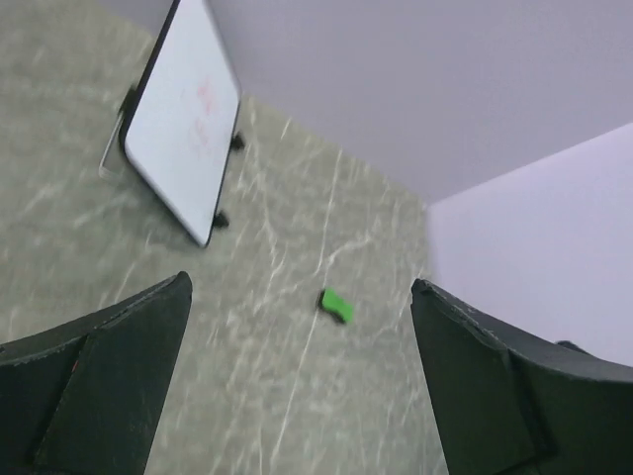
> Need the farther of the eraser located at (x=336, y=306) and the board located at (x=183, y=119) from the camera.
the eraser
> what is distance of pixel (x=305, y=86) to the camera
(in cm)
69 cm
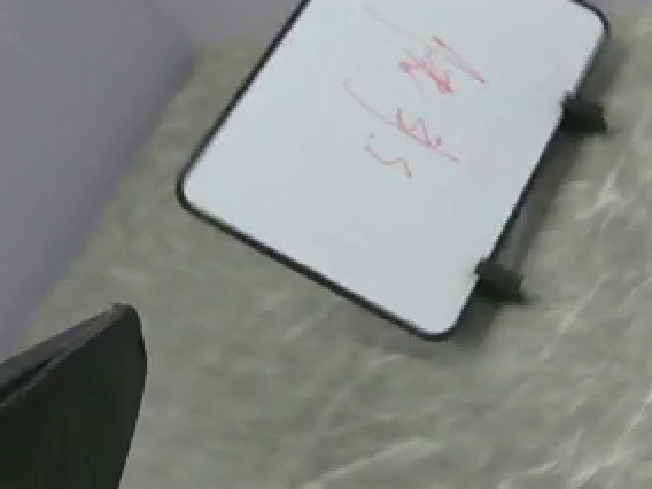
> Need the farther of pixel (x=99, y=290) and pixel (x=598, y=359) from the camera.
pixel (x=99, y=290)
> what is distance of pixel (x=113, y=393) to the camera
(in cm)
14 cm
